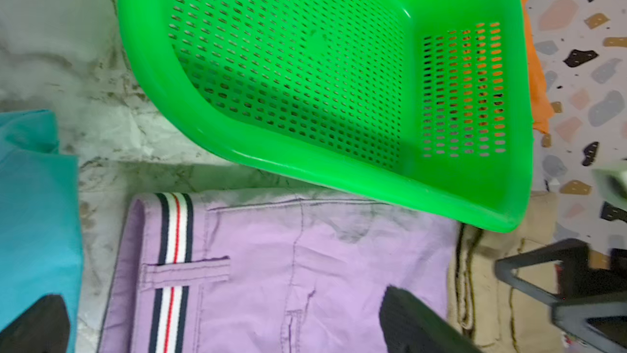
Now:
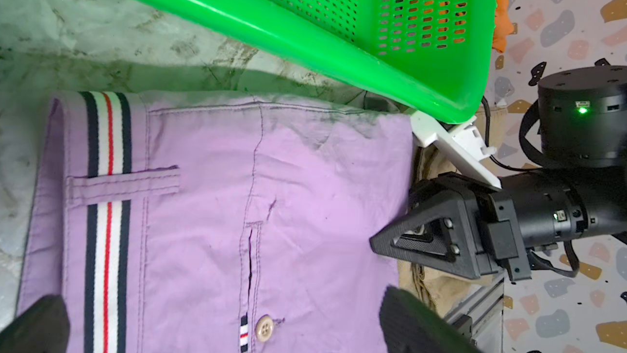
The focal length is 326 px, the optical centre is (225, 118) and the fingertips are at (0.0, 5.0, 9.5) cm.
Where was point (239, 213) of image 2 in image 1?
[281, 302]
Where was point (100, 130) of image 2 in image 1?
[170, 226]
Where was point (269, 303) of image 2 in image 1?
out of view
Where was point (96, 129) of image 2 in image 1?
[167, 226]
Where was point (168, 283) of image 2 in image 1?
out of view
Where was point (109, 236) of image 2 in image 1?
[170, 317]
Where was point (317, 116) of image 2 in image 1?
[357, 209]
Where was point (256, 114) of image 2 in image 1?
[298, 211]
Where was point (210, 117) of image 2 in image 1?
[258, 214]
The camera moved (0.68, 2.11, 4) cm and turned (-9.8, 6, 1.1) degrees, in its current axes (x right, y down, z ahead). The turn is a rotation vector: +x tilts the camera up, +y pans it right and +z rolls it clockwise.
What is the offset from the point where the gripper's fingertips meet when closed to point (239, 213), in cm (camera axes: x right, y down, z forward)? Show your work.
Match in image 1: (281, 302)
Lens distortion: small, but non-square pixels can throw off triangulation
Depth by eye ≈ 19.7 cm
Right of the camera ≈ 0.9 cm
Down from the camera ≈ 5.4 cm
From the fingertips = (right, down, depth) - fingertips = (0.9, 5.4, 19.7) - (0.0, 5.0, 9.5) = (0.9, 0.4, 10.2) cm
Is that point where the fingertips would close? no
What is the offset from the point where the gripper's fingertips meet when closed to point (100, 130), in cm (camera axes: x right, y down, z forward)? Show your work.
Match in image 1: (170, 226)
Lens distortion: small, but non-square pixels can throw off triangulation
Depth by eye ≈ 14.5 cm
Right of the camera = (x - centre x) · depth / focal length = (100 - 225) · 14.5 / 326 = -5.6 cm
Down from the camera = (y - centre y) · depth / focal length = (130 - 118) · 14.5 / 326 = 0.5 cm
From the fingertips = (right, down, depth) - fingertips = (-5.6, 0.5, 14.5) - (0.0, 5.0, 9.5) = (-5.6, -4.5, 5.0) cm
Is that point where the fingertips would close? no
